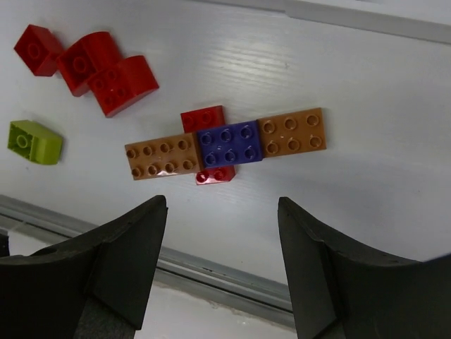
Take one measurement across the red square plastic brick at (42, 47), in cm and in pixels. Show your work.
True span ≈ 3.7 cm
Opposite edges: (26, 64), (54, 36)
Span in the image = √((54 − 26)² + (64 − 36)²) = 40 px
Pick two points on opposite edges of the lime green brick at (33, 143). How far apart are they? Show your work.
True span ≈ 3.7 cm
Opposite edges: (26, 158), (42, 125)
Span in the image = √((42 − 26)² + (158 − 125)²) = 37 px
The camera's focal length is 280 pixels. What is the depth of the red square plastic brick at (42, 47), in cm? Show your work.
Depth = focal length × true span / span in the image = 280 × 3.7 / 40 = 25.9 cm
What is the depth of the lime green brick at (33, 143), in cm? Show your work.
Depth = focal length × true span / span in the image = 280 × 3.7 / 37 = 28.0 cm
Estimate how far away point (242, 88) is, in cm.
22.7
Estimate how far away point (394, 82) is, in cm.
19.7
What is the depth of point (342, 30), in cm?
19.7
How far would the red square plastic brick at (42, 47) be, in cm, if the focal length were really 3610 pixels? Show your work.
Depth = focal length × true span / span in the image = 3610 × 3.7 / 40 = 333.9 cm
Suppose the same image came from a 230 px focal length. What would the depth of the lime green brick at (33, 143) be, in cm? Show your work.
Depth = focal length × true span / span in the image = 230 × 3.7 / 37 = 23.0 cm
